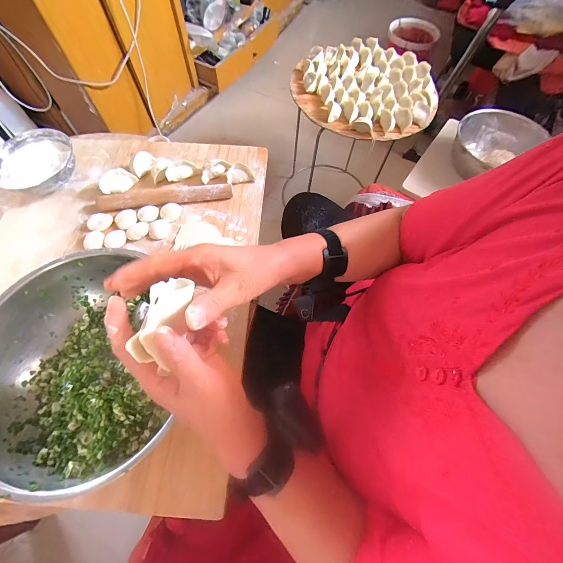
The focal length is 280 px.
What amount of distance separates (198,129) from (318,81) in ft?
2.996

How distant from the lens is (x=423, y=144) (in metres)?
1.290

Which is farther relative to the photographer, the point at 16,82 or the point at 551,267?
the point at 16,82

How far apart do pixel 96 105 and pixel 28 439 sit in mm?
1114

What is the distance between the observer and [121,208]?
0.518m

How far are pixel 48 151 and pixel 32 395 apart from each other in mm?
448

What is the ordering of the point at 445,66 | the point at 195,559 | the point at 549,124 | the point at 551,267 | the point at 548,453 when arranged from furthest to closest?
the point at 445,66, the point at 549,124, the point at 195,559, the point at 551,267, the point at 548,453

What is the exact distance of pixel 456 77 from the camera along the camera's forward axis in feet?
3.452

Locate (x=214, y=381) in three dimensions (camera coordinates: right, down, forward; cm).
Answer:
(-5.4, 7.9, 21.9)

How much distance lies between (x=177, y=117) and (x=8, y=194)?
99.5 cm

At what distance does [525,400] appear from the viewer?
16.3 cm

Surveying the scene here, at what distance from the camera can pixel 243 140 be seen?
5.351ft

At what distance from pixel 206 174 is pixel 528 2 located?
3.977 ft

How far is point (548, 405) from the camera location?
15.3 cm

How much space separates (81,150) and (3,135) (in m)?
0.655

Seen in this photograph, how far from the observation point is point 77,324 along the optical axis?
16.71 inches

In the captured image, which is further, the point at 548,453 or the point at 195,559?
the point at 195,559

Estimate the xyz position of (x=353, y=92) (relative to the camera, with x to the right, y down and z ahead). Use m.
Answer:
(0.202, -0.526, 0.768)

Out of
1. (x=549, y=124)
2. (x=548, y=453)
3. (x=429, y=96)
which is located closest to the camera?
(x=548, y=453)

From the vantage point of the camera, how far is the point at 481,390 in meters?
0.186

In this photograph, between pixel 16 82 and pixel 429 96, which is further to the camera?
pixel 16 82

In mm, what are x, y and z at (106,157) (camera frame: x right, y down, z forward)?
(-378, -267, 595)

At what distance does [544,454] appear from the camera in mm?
145
